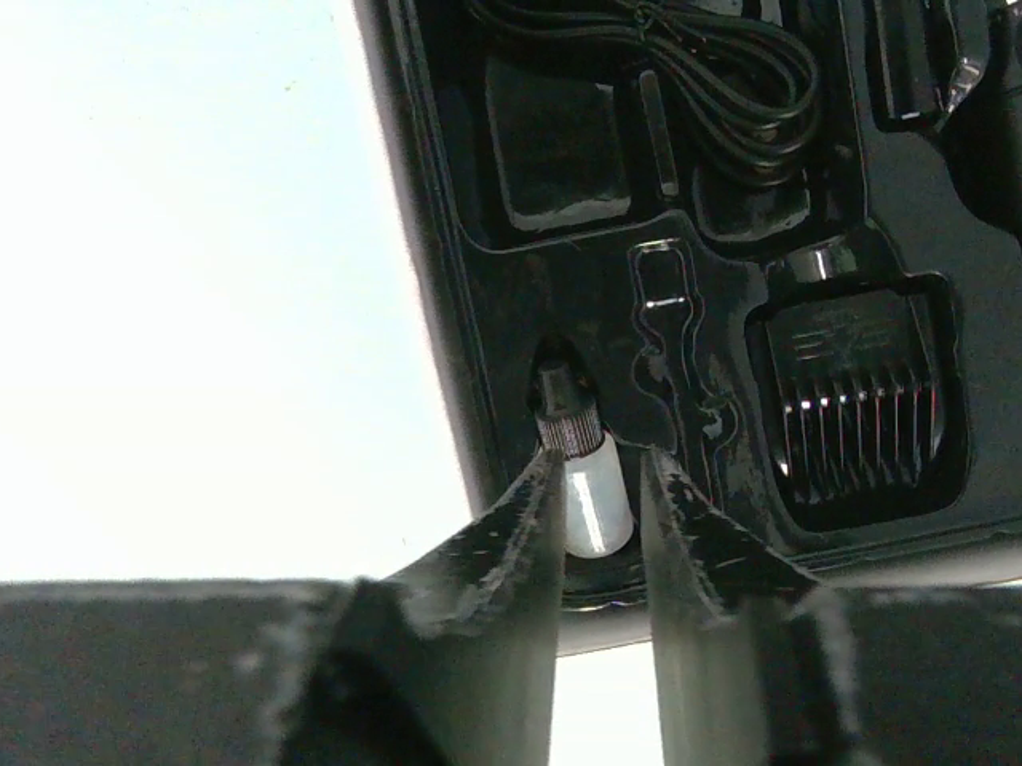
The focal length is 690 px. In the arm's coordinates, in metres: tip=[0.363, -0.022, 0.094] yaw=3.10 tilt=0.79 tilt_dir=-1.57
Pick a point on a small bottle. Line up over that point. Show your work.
Small bottle: pixel (574, 434)
Going straight down, the gripper lands at: (608, 443)
Error right in the picture ≈ -0.009 m
Error up in the picture ≈ 0.003 m
Picture right, in the arm's axes = (cos(yaw), sin(yaw)) = (cos(3.10), sin(3.10)) = (-0.999, 0.042)
Picture up, in the arm's axes = (-sin(yaw), cos(yaw)) = (-0.042, -0.999)
Move = error right × picture right + error up × picture up = -0.009 × (-0.999, 0.042) + 0.003 × (-0.042, -0.999) = (0.009, -0.003) m
New position = tip + move = (0.363, -0.022) + (0.009, -0.003) = (0.372, -0.025) m
Length of the move = √(0.009² + (-0.003)²) = 0.009 m
Lined up to begin with (within 0.02 m)? 0.009 < 0.02, so yes
